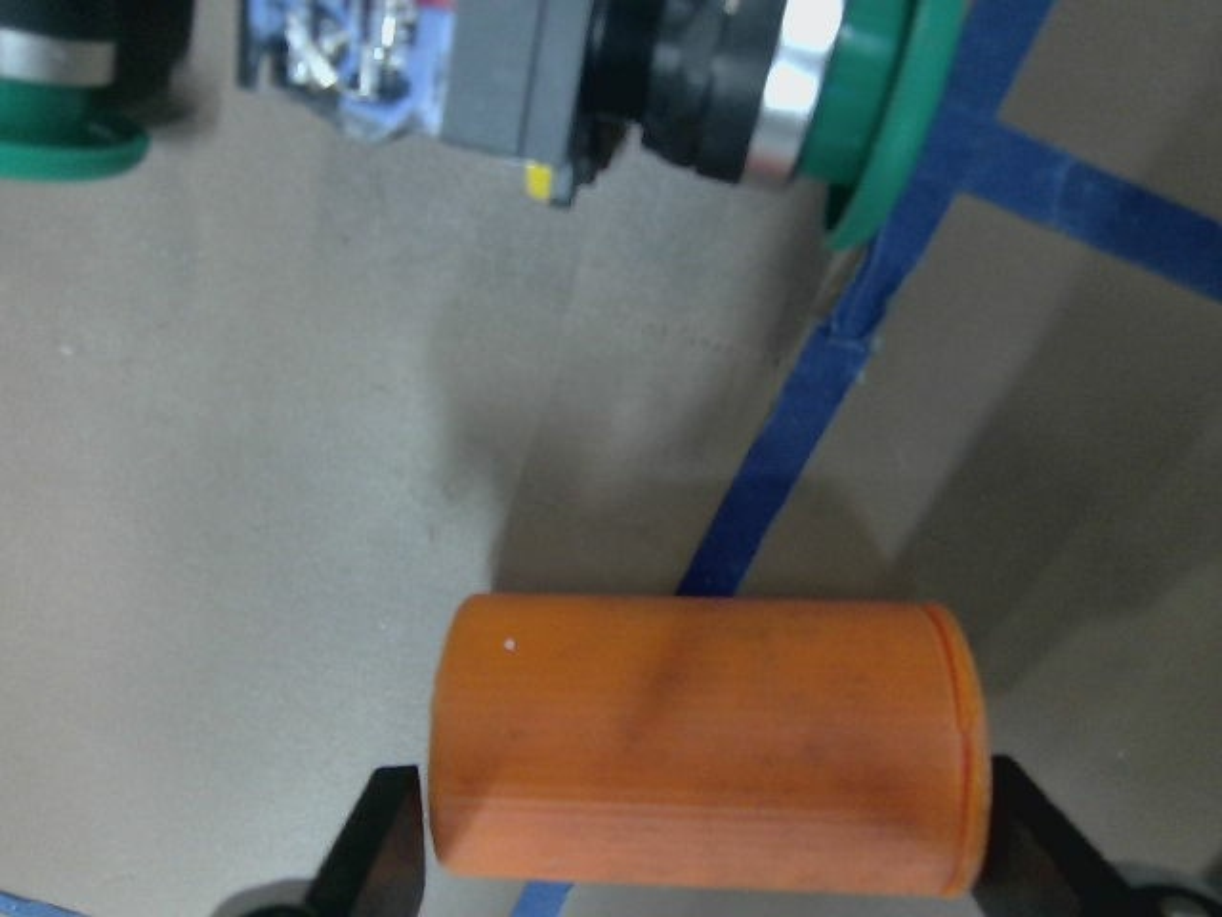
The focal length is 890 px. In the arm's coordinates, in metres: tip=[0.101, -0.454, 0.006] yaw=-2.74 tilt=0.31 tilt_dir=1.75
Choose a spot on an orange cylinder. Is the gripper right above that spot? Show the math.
Orange cylinder: at (707, 744)
Going straight down, the gripper lands at: (685, 779)
Error right in the picture ≈ 0.004 m
Error up in the picture ≈ 0.029 m
Picture right, in the arm's axes = (cos(yaw), sin(yaw)) = (cos(-2.74), sin(-2.74)) = (-0.920, -0.391)
Picture up, in the arm's axes = (-sin(yaw), cos(yaw)) = (0.391, -0.920)
Move = error right × picture right + error up × picture up = 0.004 × (-0.920, -0.391) + 0.029 × (0.391, -0.920) = (0.008, -0.028) m
New position = tip + move = (0.101, -0.454) + (0.008, -0.028) = (0.109, -0.482) m
Length of the move = √(0.008² + (-0.028)²) = 0.029 m
Lined up (within 0.02 m)? 0.029 ≥ 0.02, so no
